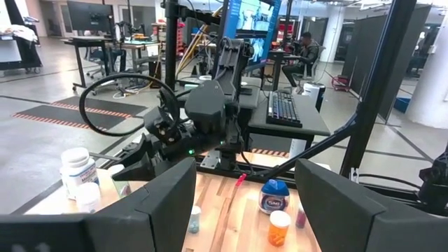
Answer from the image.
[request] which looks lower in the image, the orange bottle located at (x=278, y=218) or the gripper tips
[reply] the orange bottle located at (x=278, y=218)
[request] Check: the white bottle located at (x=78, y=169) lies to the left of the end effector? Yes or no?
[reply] yes
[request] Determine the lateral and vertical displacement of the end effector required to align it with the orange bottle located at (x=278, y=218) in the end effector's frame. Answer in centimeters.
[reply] 10.6 centimeters to the right, 30.2 centimeters down
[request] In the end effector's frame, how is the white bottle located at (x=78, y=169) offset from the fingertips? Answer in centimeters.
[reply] 26.0 centimeters to the left, 14.0 centimeters down, 23.7 centimeters forward
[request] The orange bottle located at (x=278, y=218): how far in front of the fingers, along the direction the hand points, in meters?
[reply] 0.306 meters
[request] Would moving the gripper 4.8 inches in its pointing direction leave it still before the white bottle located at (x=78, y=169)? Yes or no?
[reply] yes
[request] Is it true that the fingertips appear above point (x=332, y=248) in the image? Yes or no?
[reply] yes
